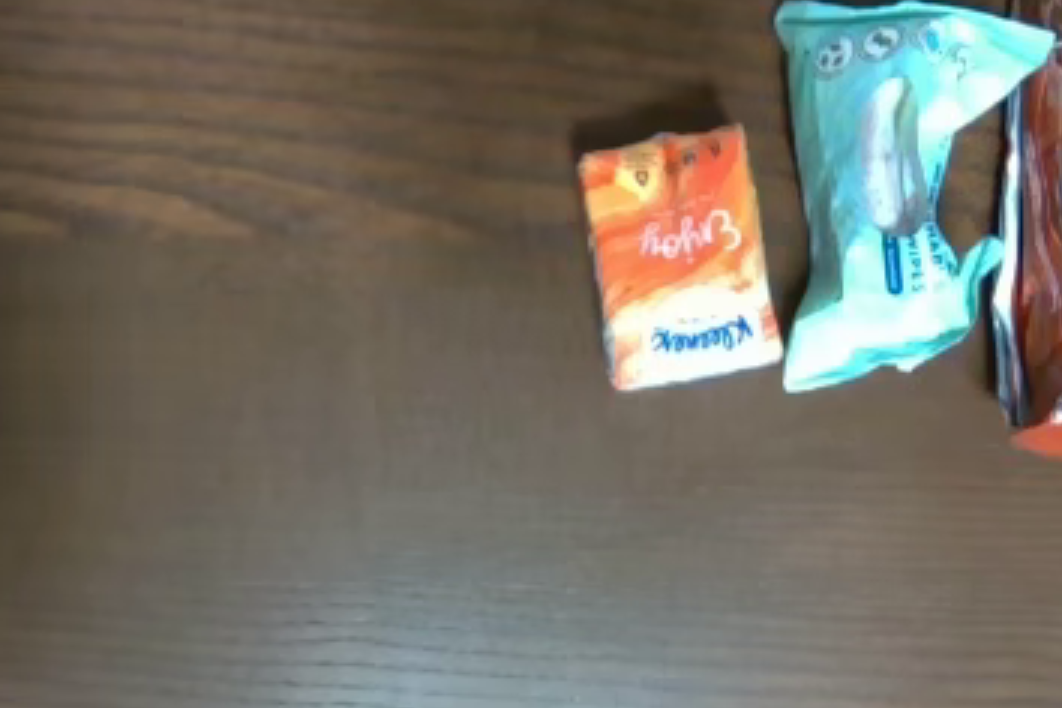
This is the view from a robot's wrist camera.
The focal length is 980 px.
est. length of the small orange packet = 0.075 metres
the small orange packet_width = 0.049 metres
